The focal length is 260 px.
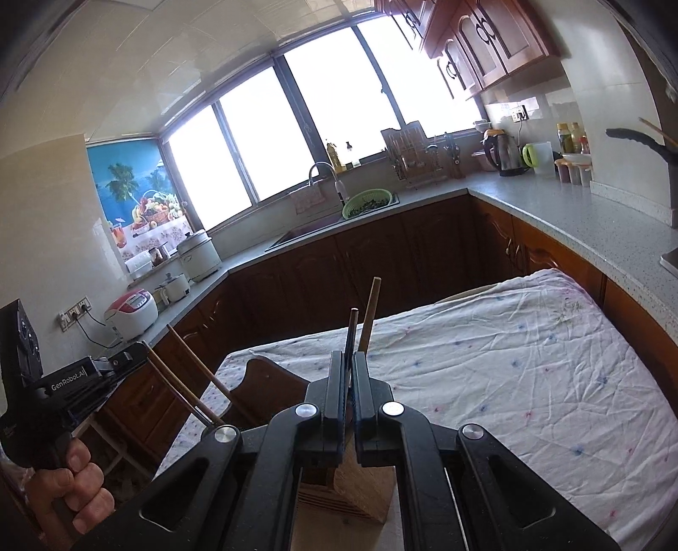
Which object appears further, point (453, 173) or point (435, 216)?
point (453, 173)

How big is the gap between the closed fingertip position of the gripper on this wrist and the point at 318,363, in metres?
0.345

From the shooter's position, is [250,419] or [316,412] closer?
[316,412]

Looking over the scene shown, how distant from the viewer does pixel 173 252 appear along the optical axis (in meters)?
1.790

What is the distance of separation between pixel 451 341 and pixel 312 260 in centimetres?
108.9

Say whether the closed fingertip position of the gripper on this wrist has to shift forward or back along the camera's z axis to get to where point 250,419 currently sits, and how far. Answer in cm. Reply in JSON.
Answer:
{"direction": "forward", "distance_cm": 9.7}

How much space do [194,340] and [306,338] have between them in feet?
2.960

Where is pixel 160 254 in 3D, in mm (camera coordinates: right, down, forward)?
(-1370, -276, 1582)

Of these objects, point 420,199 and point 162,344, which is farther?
point 420,199

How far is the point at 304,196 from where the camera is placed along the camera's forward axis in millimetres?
1769

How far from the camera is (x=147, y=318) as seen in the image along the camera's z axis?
1.040 metres

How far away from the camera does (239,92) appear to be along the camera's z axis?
1603mm

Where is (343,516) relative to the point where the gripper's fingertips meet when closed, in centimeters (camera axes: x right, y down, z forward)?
(-0.3, 19.5, 6.6)

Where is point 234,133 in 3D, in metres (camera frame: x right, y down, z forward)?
(-0.937, -1.347, 1.790)

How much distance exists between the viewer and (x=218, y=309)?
4.455 ft

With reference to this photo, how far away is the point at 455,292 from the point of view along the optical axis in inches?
52.51

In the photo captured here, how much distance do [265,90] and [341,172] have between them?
104.3 cm

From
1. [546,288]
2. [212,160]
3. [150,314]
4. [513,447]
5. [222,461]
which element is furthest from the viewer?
[212,160]

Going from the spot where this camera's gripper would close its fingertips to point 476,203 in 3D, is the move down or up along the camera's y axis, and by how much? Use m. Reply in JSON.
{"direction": "up", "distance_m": 0.429}

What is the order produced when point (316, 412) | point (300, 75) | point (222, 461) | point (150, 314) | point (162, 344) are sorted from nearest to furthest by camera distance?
point (222, 461) → point (316, 412) → point (162, 344) → point (150, 314) → point (300, 75)

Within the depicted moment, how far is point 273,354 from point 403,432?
510mm

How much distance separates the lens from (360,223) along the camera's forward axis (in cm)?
125.4

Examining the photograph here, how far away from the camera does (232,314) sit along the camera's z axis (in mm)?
1463

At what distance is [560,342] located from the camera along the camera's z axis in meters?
0.268

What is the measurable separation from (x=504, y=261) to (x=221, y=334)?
1.434 m

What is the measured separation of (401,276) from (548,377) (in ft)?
3.692

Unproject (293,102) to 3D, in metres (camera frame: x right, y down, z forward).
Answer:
(-0.394, -1.457, 1.610)
